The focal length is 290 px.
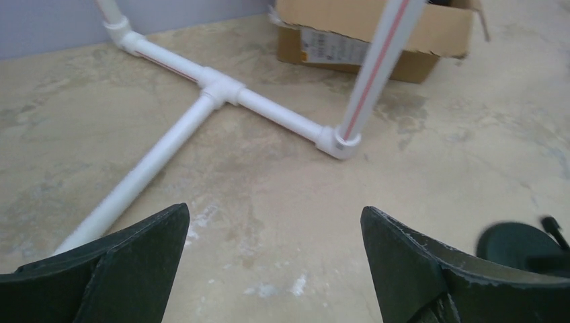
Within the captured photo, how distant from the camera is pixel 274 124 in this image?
1.373ft

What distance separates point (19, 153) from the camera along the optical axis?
14.55 inches

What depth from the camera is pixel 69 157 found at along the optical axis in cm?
37.3

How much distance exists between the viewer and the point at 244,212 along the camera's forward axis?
1.169ft

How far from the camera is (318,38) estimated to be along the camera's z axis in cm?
42.4

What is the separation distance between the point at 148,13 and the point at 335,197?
0.409 m

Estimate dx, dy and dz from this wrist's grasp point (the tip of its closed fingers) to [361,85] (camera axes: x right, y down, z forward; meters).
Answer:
(0.077, -0.098, 0.129)

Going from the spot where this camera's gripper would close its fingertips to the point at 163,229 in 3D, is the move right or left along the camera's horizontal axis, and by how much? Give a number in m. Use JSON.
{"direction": "left", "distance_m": 0.043}

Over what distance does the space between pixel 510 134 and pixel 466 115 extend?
0.071 meters

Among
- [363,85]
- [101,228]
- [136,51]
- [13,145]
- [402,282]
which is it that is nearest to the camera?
[402,282]

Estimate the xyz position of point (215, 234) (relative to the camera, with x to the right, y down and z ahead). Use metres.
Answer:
(-0.087, 0.085, 0.342)

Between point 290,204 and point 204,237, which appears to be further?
point 290,204

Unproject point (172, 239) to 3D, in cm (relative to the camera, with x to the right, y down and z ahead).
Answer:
(-5.1, 3.3, 12.6)

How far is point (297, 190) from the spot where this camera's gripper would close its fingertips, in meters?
0.228

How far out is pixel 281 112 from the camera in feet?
1.297

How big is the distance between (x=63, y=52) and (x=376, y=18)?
0.473 m

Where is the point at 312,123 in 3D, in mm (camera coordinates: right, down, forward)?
(32, -52, 390)

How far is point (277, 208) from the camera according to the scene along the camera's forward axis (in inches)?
14.28

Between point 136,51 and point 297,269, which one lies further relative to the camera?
point 136,51

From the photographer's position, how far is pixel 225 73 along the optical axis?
456 mm

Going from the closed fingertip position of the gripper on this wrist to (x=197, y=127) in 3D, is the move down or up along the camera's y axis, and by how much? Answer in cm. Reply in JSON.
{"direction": "up", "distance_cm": 7.2}

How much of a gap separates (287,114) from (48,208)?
31.3cm

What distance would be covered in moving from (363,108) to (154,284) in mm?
250

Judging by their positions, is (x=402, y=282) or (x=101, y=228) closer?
(x=402, y=282)

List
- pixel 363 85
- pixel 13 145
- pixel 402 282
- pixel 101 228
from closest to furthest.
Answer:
1. pixel 402 282
2. pixel 363 85
3. pixel 101 228
4. pixel 13 145

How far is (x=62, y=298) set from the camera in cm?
6.5

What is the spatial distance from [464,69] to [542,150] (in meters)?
0.176
